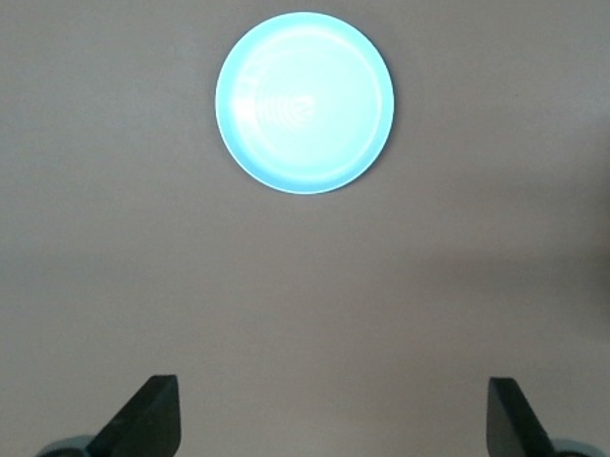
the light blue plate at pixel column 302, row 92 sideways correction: 6 centimeters left.
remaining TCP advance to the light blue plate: 40 centimeters.
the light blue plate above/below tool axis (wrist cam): 15 centimeters up.
